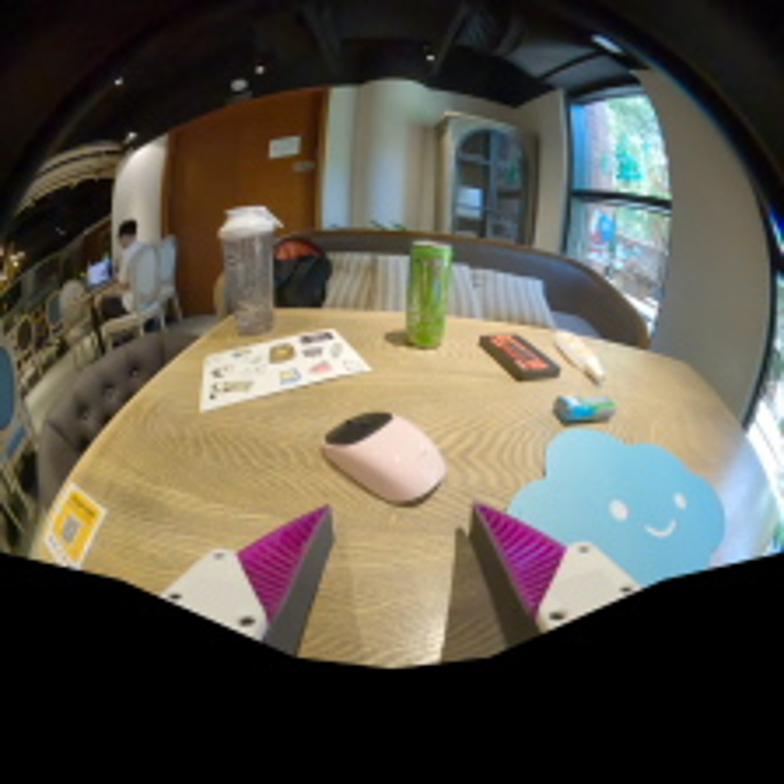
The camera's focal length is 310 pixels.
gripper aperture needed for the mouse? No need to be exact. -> 0.06 meters
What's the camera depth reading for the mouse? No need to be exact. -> 0.22 meters
